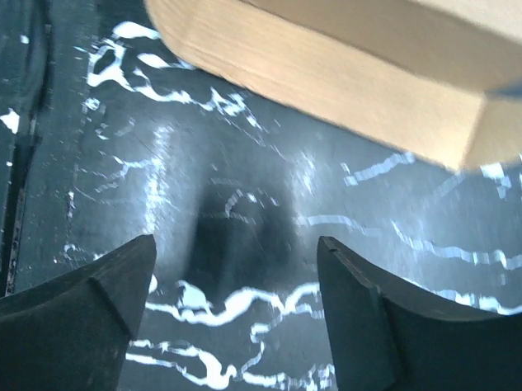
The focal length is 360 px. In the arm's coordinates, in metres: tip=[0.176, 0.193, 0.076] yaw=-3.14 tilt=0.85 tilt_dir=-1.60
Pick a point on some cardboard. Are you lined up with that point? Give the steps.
Cardboard: pixel (388, 66)
Where the gripper would land if lowered vertically: (233, 228)
Gap right in the picture ≈ 0.090 m
Gap up in the picture ≈ 0.093 m
Picture right, in the arm's axes = (cos(yaw), sin(yaw)) = (cos(-3.14), sin(-3.14)) = (-1.000, -0.002)
Picture up, in the arm's axes = (-sin(yaw), cos(yaw)) = (0.002, -1.000)
Move = gap right × picture right + gap up × picture up = 0.090 × (-1.000, -0.002) + 0.093 × (0.002, -1.000) = (-0.090, -0.093) m
New position = tip + move = (0.176, 0.193) + (-0.090, -0.093) = (0.086, 0.100) m
Distance to move = √((-0.090)² + (-0.093)²) = 0.129 m
Lined up (within 0.02 m)? 0.129 ≥ 0.02, so no
